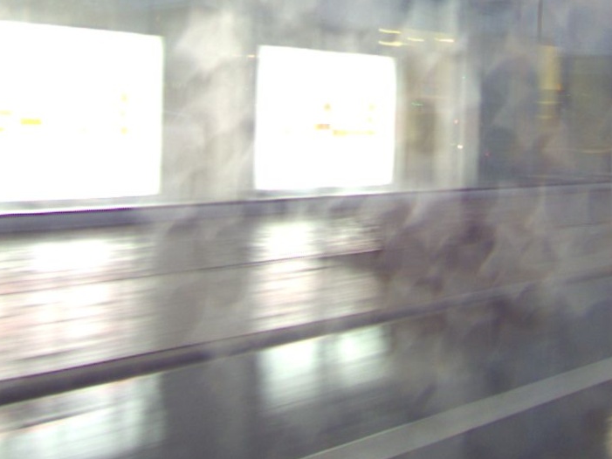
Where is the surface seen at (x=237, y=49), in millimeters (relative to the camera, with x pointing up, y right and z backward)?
(2392, -943, -11761)

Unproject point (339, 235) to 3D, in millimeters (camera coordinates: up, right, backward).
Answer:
(-49, 347, -9512)

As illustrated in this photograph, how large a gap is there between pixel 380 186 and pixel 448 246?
5372 mm

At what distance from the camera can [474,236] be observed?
8.33 metres

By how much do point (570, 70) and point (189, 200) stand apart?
927cm

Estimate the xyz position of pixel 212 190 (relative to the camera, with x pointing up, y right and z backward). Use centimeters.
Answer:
(50, -126, -1162)

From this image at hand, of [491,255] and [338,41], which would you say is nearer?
[491,255]

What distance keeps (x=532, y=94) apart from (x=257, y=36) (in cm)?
671

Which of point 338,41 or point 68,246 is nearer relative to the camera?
point 68,246

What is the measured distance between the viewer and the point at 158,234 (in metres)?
9.90

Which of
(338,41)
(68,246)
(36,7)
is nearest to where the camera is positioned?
(68,246)

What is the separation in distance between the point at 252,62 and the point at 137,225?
2880 mm

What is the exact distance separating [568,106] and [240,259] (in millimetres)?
10587

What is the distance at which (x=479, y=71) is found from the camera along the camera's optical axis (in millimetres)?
15252

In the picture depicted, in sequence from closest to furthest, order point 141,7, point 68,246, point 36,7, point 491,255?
point 491,255, point 68,246, point 36,7, point 141,7

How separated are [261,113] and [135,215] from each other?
2387 millimetres

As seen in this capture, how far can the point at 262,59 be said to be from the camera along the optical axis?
11.9 metres

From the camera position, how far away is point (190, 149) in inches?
944

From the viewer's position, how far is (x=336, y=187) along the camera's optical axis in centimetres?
1313

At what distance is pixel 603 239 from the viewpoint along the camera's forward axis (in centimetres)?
1155

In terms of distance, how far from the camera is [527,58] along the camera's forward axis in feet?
52.9

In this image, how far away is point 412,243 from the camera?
8542mm

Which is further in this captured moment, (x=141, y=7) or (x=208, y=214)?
(x=208, y=214)
